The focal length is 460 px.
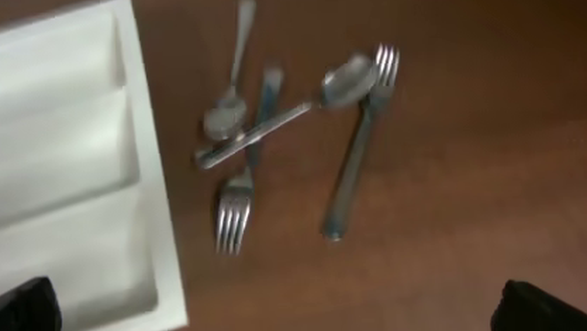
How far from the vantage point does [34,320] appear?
8.6 cm

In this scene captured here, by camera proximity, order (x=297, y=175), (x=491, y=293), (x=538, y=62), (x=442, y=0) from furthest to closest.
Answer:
(x=442, y=0)
(x=538, y=62)
(x=297, y=175)
(x=491, y=293)

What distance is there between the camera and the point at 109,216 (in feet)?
1.217

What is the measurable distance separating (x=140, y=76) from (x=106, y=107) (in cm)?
4.4

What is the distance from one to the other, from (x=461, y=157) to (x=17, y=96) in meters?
0.440

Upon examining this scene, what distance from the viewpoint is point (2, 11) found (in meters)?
0.513

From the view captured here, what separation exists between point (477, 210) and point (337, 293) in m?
0.133

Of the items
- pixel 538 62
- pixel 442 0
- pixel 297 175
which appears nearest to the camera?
pixel 297 175

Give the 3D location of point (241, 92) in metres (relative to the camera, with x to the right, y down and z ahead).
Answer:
(-0.051, -0.072, 0.443)

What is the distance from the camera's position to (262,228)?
0.384 m

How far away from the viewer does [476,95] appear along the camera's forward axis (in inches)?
16.71

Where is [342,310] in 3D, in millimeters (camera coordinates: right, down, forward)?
(37, 109, 355)

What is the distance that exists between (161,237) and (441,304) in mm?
214

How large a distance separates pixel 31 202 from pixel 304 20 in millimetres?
319

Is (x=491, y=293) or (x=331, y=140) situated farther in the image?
(x=331, y=140)

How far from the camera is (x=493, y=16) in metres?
0.462

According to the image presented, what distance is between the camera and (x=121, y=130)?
1.387ft

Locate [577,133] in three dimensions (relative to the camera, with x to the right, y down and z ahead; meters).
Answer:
(0.247, -0.029, 0.403)

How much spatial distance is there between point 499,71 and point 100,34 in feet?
1.297

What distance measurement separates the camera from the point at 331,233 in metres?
0.379

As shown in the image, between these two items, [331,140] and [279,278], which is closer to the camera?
[279,278]

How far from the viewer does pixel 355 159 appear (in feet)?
1.323

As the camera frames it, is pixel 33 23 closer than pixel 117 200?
No
